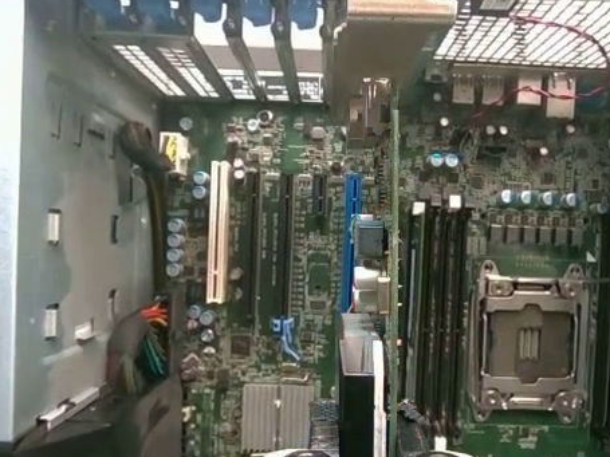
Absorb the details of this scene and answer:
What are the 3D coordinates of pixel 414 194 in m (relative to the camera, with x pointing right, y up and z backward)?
(0.069, 0.021, -0.329)

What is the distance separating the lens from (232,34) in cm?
22.8

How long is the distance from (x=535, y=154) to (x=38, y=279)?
283 millimetres

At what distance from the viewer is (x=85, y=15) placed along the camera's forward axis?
0.23 metres

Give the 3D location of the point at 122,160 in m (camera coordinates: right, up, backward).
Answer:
(-0.095, 0.035, -0.284)

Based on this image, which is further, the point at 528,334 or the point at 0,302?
the point at 528,334

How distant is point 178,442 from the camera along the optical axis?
305 mm

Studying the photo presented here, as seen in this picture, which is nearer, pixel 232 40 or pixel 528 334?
pixel 232 40

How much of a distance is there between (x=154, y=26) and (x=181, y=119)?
111mm

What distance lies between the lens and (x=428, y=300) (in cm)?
32.3

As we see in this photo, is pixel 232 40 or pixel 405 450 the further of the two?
pixel 232 40

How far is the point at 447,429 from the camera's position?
32.0 centimetres

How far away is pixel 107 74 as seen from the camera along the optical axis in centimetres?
26.2

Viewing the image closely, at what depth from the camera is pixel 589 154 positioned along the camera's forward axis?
32.5 centimetres

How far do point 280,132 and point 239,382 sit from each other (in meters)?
0.16

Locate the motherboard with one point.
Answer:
(300, 290)

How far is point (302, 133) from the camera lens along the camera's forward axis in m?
0.33

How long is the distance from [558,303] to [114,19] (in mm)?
288
